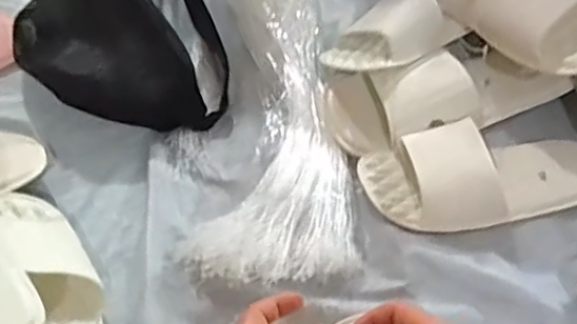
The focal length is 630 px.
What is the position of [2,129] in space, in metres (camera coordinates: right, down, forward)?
(-0.290, -0.031, 0.642)

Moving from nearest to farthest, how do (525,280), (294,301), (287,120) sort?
(294,301) < (525,280) < (287,120)

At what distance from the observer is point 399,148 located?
1.941 ft

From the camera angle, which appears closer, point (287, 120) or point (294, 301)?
point (294, 301)

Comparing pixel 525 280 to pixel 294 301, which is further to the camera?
pixel 525 280

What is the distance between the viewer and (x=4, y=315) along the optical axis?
39.8 cm

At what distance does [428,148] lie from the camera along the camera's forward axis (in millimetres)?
568

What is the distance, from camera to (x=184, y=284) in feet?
1.708

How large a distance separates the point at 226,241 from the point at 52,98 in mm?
282

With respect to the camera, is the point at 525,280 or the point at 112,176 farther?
the point at 112,176

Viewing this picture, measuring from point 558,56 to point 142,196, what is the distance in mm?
411

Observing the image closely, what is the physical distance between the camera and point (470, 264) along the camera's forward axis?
0.532m

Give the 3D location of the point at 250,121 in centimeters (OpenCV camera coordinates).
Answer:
(-3.9, -4.0, 64.4)

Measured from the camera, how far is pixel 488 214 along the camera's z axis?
55.2cm

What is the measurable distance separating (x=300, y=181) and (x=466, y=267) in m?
0.163

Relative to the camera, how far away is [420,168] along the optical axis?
0.560 metres

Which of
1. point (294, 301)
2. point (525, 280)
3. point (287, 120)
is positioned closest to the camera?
point (294, 301)

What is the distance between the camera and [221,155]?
621 mm

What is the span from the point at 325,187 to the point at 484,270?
156mm

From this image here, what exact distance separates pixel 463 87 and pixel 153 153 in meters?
0.302

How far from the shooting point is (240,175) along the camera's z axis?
0.601 meters

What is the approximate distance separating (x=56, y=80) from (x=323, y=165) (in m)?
0.291

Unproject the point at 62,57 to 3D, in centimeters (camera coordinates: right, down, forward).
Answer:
(-23.2, -10.6, 65.9)
